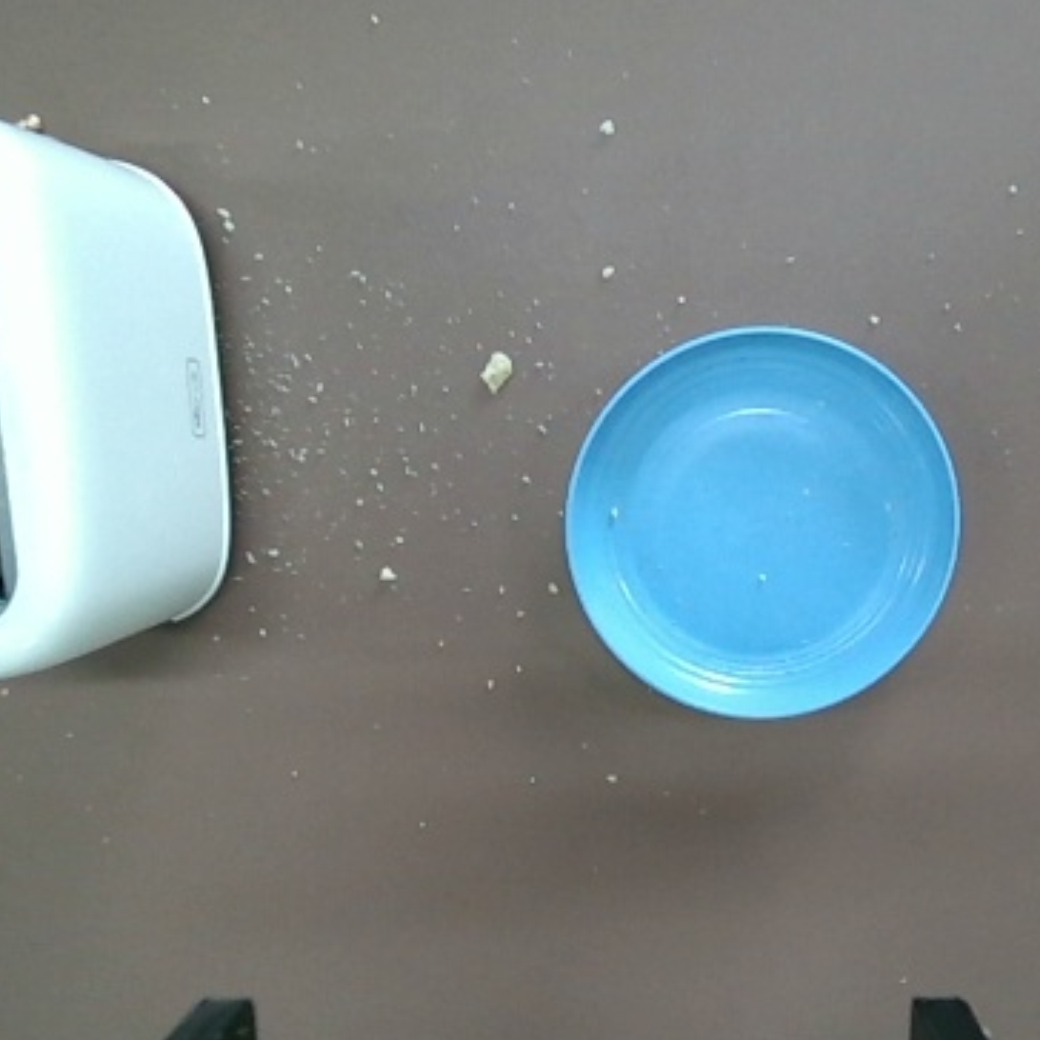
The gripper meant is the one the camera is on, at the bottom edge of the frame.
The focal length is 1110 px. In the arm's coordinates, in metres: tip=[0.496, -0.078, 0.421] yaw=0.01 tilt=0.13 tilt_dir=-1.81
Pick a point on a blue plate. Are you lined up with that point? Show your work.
Blue plate: pixel (767, 521)
Where the gripper would land: (665, 548)
Gap right in the picture ~ 0.053 m
Gap up in the picture ~ 0.013 m
Picture right, in the arm's axes = (cos(yaw), sin(yaw)) = (cos(0.01), sin(0.01)) = (1.000, 0.010)
Picture up, in the arm's axes = (-sin(yaw), cos(yaw)) = (-0.010, 1.000)
Move = gap right * picture right + gap up * picture up = 0.053 * (1.000, 0.010) + 0.013 * (-0.010, 1.000) = (0.053, 0.014) m
Target = tip + move = (0.496, -0.078) + (0.053, 0.014) = (0.549, -0.064) m
Distance to move = sqrt(0.053**2 + 0.014**2) = 0.055 m
Lined up (within 0.02 m)? 0.055 >= 0.02, so no
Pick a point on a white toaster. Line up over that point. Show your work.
White toaster: pixel (107, 390)
Where the gripper would land: (665, 548)
Gap right in the picture ~ -0.224 m
Gap up in the picture ~ 0.088 m
Picture right, in the arm's axes = (cos(yaw), sin(yaw)) = (cos(0.01), sin(0.01)) = (1.000, 0.010)
Picture up, in the arm's axes = (-sin(yaw), cos(yaw)) = (-0.010, 1.000)
Move = gap right * picture right + gap up * picture up = -0.224 * (1.000, 0.010) + 0.088 * (-0.010, 1.000) = (-0.225, 0.086) m
Target = tip + move = (0.496, -0.078) + (-0.225, 0.086) = (0.271, 0.008) m
Distance to move = sqrt((-0.225)**2 + 0.086**2) = 0.241 m
Lined up to begin with (within 0.02 m)? 0.241 >= 0.02, so no
